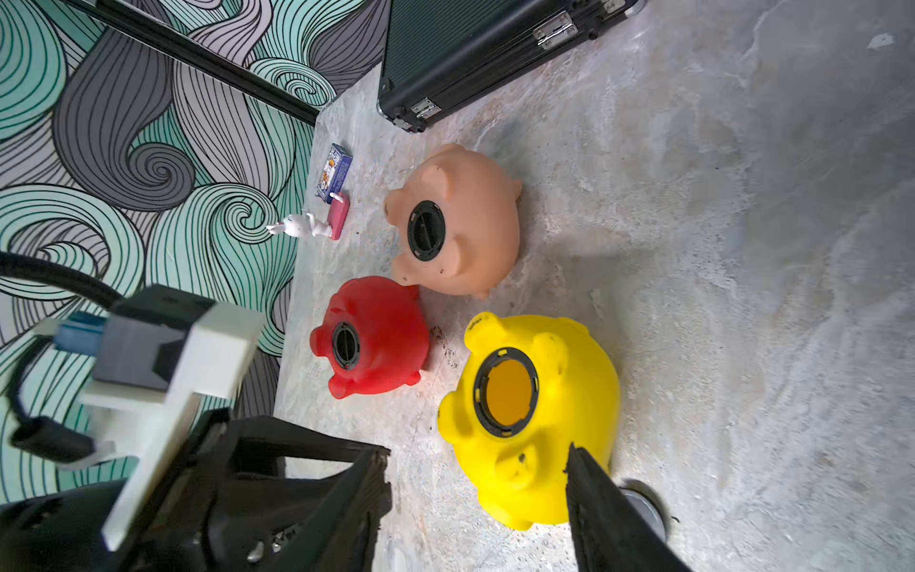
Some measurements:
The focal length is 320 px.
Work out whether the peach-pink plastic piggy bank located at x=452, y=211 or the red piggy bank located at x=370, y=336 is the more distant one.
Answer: the red piggy bank
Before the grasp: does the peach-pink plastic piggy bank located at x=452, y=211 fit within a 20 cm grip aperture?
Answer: yes
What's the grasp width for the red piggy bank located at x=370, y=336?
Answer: ~11.8 cm
